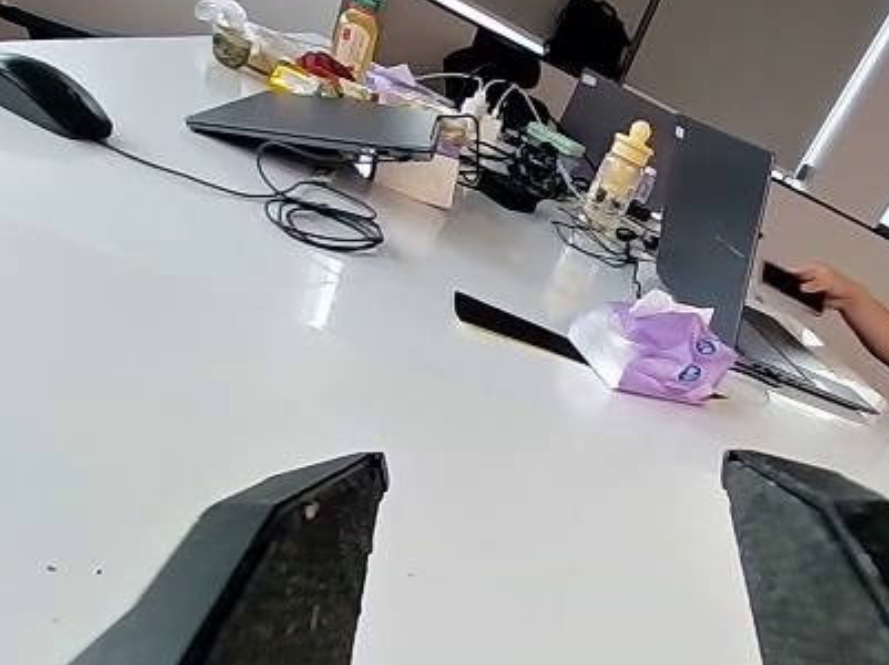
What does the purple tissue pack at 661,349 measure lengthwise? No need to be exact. 15 centimetres
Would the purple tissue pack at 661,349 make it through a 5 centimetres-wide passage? no
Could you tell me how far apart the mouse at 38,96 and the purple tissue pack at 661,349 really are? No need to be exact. 52 centimetres
